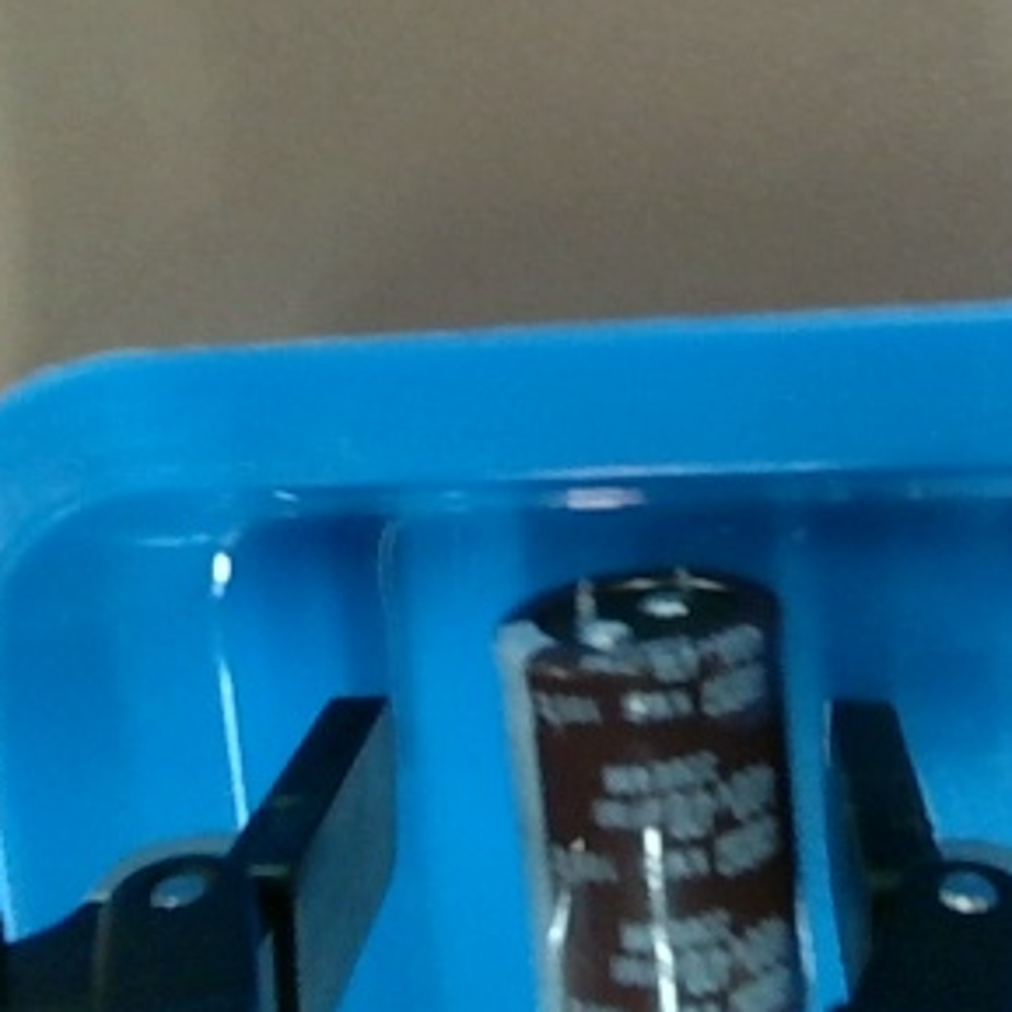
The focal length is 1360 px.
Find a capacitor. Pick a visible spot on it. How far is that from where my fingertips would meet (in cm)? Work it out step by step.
Where the fingertips would meet: at (605, 818), depth ≈ 16.4 cm
Capacitor: at (674, 821), depth ≈ 13.3 cm
Ahead = object depth - fingertip depth = 13.3 - 16.4 = -3.1 cm
Right of the fingertips ≈ 0.9 cm
Down from the fingertips ≈ -1.2 cm
Straight-line distance = √(ahead² + right² + down²) = √((-3.1)² + 0.9² + (-1.2)²) = 3.4 cm
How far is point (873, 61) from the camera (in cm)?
14.7
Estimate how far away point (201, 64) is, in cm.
16.4
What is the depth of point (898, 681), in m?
0.152
